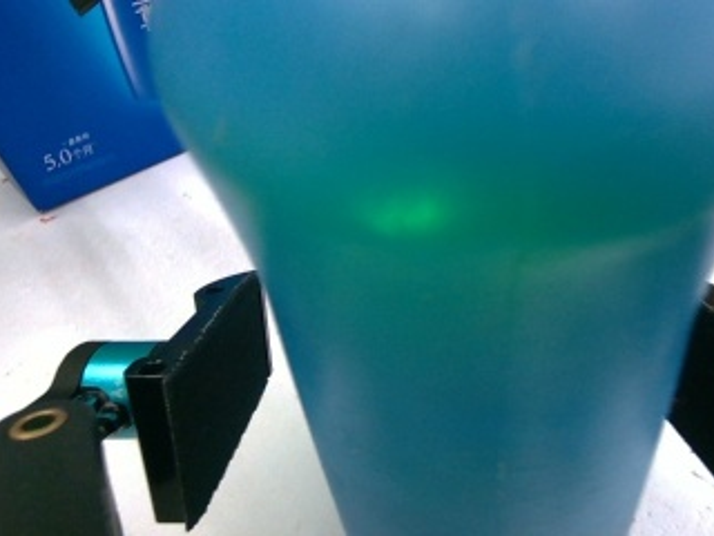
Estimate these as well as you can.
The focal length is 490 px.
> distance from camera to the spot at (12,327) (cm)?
About 26.5 centimetres
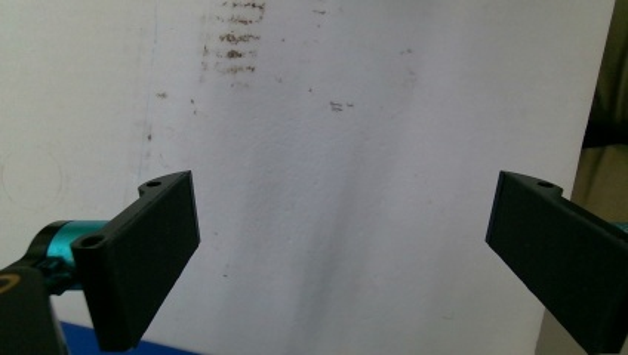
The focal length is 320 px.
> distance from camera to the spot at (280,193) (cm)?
About 22.8 centimetres
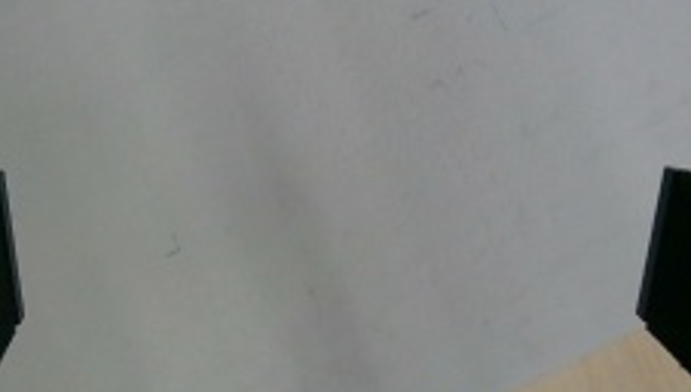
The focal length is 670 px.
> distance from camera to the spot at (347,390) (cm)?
About 25.6 centimetres
